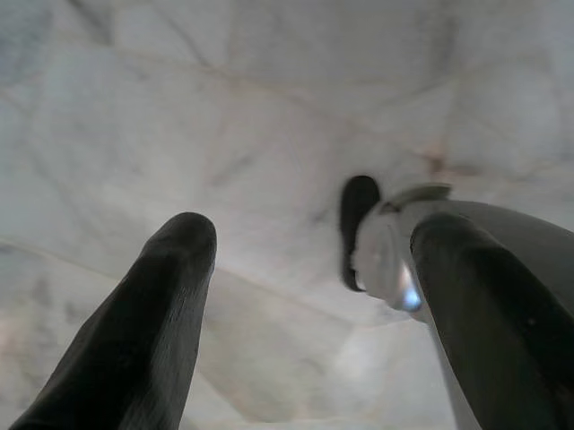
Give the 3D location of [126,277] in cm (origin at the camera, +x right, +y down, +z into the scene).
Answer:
(-3.0, 1.1, 6.8)

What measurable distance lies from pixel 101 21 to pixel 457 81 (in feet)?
1.899

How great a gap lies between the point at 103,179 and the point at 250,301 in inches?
13.06

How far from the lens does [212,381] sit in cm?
65.1

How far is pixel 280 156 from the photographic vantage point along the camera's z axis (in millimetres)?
596

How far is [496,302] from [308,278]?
0.566 m

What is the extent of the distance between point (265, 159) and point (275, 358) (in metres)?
0.351

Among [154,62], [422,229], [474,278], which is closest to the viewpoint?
[474,278]

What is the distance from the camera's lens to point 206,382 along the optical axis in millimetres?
651

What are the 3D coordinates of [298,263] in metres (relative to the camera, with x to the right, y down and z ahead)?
(0.019, 0.074, 0.621)

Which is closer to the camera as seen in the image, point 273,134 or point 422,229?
point 422,229

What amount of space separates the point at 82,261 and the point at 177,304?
26.44 inches

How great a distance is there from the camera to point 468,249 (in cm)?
7.8

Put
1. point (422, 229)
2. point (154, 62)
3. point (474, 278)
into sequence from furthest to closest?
1. point (154, 62)
2. point (422, 229)
3. point (474, 278)

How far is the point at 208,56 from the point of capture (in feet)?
1.872

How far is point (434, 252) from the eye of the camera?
0.294 feet

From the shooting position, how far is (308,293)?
0.628 m

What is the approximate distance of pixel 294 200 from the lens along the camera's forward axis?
0.605 metres

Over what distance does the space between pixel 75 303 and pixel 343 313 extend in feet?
1.586

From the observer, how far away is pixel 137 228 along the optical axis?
628 mm

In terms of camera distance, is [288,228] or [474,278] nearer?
[474,278]

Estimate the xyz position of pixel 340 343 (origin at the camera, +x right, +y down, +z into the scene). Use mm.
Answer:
(95, 219, 641)
